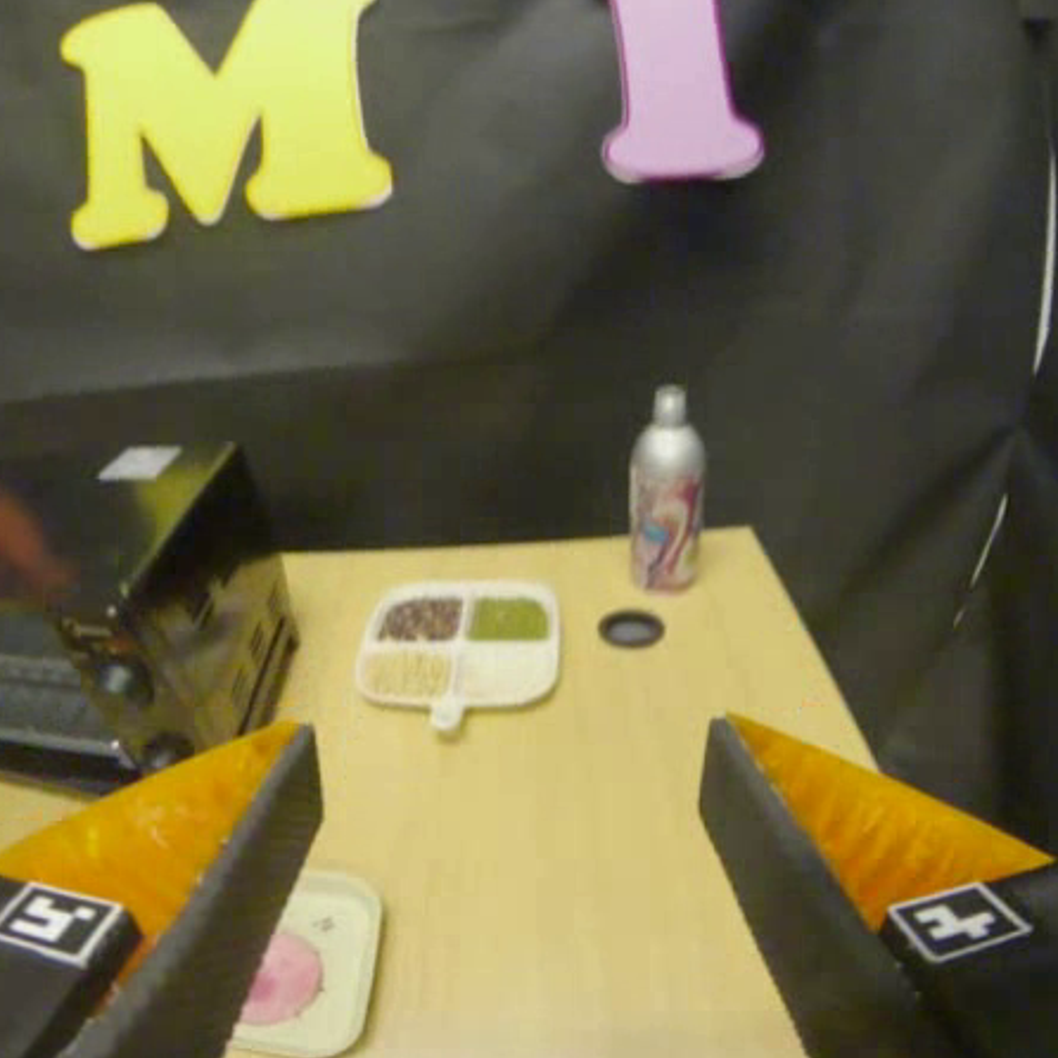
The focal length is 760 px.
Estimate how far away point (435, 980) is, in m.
0.319
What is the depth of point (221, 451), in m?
0.581
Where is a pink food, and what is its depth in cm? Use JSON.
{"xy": [281, 995], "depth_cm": 30.3}
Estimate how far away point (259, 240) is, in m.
0.705
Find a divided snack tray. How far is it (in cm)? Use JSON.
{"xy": [461, 639], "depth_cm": 63.2}
